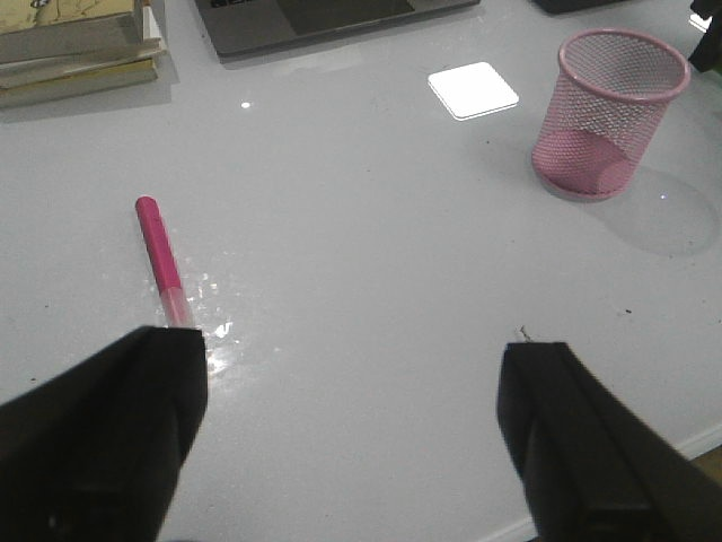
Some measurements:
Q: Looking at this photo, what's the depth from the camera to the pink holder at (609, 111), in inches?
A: From where the picture was taken, the pink holder at (609, 111) is about 14.9 inches away.
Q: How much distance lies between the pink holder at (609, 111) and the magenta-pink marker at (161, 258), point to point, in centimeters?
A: The segment joining the pink holder at (609, 111) and the magenta-pink marker at (161, 258) has a length of 32.5 centimeters.
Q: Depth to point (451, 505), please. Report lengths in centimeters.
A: Seen from the camera, point (451, 505) lies at a depth of 30.1 centimeters.
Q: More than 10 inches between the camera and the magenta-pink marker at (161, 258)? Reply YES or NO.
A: YES
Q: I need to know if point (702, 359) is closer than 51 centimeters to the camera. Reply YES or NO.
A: YES
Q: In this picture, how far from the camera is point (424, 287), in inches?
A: Point (424, 287) sits 15.4 inches from the camera.
